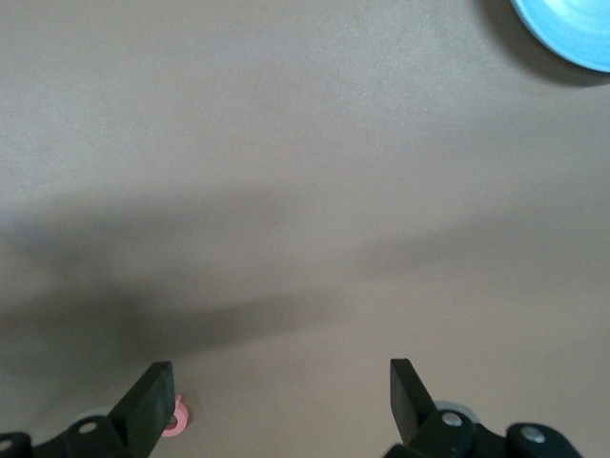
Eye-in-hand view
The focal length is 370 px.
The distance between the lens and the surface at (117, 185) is 27.0 centimeters.
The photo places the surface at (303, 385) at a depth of 32.2 centimeters.
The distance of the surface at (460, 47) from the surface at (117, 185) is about 26.6 centimeters.
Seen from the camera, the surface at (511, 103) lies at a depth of 27.0 centimeters.
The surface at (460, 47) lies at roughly 25.8 centimeters from the camera.
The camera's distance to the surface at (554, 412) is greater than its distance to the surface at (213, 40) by 9.4 centimeters.
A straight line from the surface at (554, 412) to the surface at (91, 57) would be 48.7 centimeters long.
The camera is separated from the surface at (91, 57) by 24.8 centimeters.
